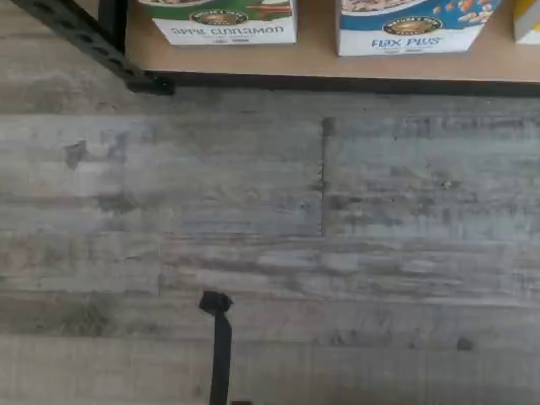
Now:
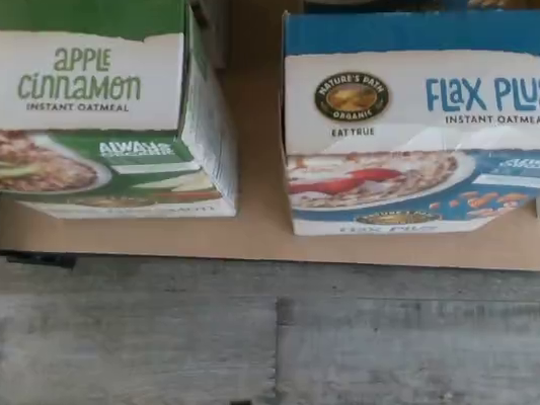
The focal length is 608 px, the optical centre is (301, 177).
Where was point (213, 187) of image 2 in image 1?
[288, 2]
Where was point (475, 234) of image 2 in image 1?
[468, 56]
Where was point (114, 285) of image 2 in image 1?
[203, 108]
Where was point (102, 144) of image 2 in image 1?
out of view
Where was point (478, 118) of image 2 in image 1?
out of view
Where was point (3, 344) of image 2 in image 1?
[124, 151]
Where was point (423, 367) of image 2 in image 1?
[430, 164]
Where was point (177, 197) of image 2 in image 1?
[263, 12]
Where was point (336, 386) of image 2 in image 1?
[366, 178]
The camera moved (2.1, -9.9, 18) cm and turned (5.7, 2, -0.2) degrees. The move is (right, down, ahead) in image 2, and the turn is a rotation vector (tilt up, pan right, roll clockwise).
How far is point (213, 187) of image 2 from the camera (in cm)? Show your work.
In image 1: (288, 2)
Lens distortion: small
Corrected for the turn = (288, 2) rotated by (-5.7, -2, 0.2) degrees = (268, 66)
Shift in y = 66 - 187 = -121 px
Pixels from centre = 66 - 177 = -111 px
Depth = (focal length * move down - pixels from centre * move ahead) / shift = (608 * (-9.9) - (-111) * 18) / (-121) = (-6019.2 - (-1998)) / (-121) = -4021.2 / (-121) = 33.2 cm
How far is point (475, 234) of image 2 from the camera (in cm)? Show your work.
In image 1: (468, 56)
Lens distortion: small
Corrected for the turn = (468, 56) rotated by (-5.7, -2, 0.2) degrees = (443, 119)
Shift in y = 119 - 234 = -115 px
Pixels from centre = 119 - 177 = -58 px
Depth = (focal length * move down - pixels from centre * move ahead) / shift = (608 * (-9.9) - (-58) * 18) / (-115) = (-6019.2 - (-1044)) / (-115) = -4975.2 / (-115) = 43.3 cm
